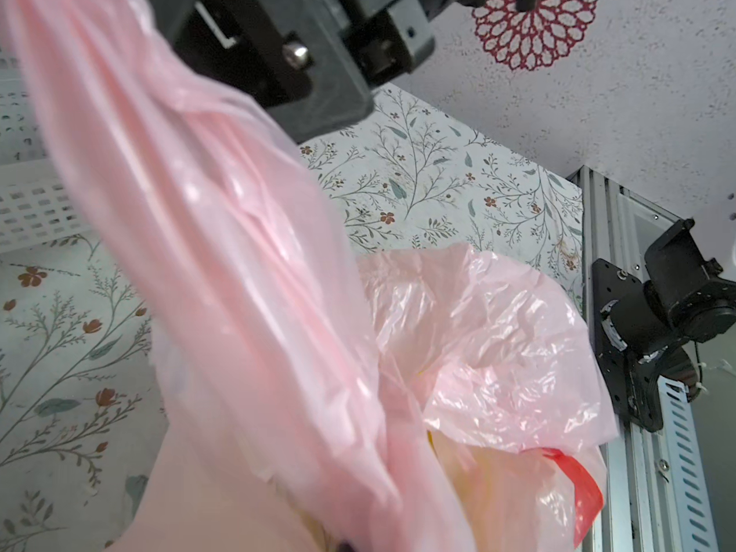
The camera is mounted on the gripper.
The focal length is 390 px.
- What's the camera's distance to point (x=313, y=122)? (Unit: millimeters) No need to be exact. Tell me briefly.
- It's 96 mm away.
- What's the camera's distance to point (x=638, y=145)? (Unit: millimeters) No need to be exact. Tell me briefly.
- It's 597 mm away.
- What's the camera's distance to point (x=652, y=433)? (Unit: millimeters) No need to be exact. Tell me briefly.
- It's 378 mm away.
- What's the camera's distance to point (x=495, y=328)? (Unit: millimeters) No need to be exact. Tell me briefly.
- It's 139 mm away.
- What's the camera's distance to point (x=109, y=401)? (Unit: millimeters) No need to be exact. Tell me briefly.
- It's 284 mm away.
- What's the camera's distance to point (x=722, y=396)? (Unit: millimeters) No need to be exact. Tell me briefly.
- It's 431 mm away.
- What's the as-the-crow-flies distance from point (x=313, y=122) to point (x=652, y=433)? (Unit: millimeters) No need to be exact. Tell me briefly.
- Roughly 451 mm.
